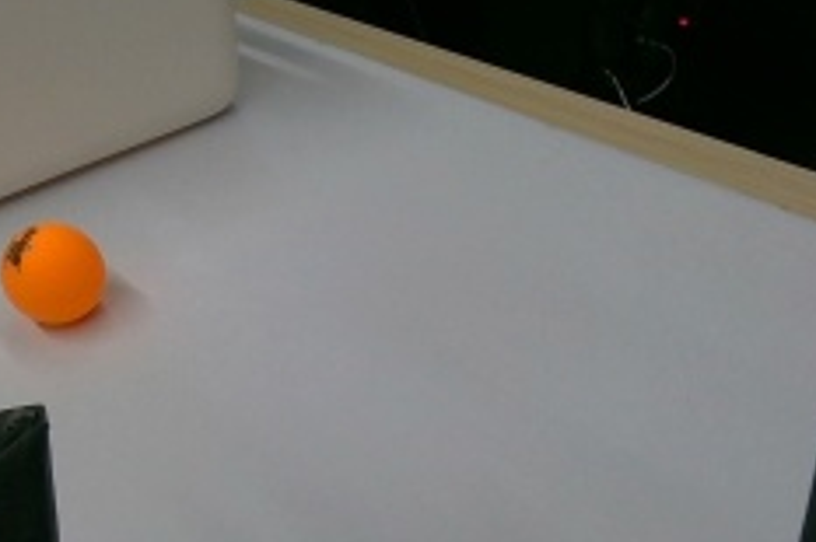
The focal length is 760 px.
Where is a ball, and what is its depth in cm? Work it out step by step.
Location: (50, 271)
Edge pixels: (1, 274), (106, 274)
Size in the image = 106 − 1 = 105 px
Real size ≈ 3.9 cm
Depth = focal length × real size ÷ size in the image = 760 × 3.9 ÷ 105 = 28.2 cm
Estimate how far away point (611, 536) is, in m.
0.230
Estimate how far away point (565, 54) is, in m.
1.588
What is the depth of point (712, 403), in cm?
27.0
